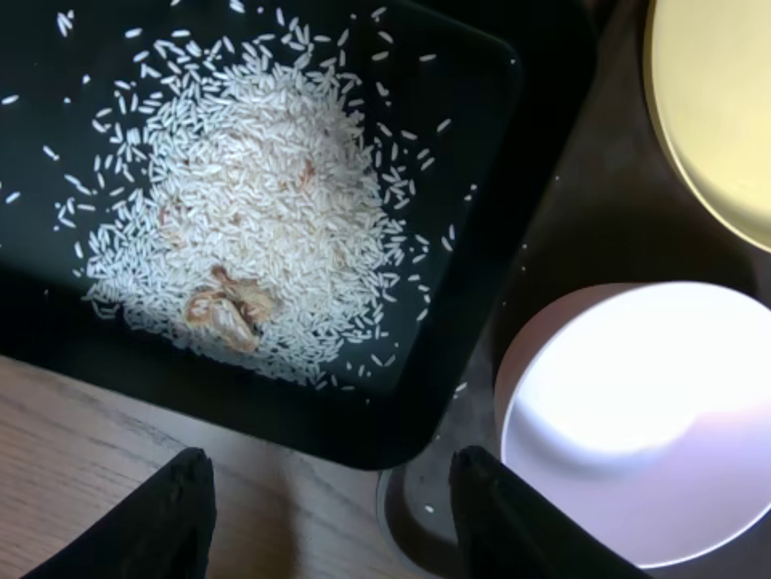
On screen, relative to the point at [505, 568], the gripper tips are higher.
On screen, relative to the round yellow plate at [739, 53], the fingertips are lower.
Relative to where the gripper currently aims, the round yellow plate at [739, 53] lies 16cm right and 7cm up.
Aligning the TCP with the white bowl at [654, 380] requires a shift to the right.
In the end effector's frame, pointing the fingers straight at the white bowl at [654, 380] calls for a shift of 15cm right and 7cm down.
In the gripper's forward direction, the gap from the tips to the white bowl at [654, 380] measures 13cm.
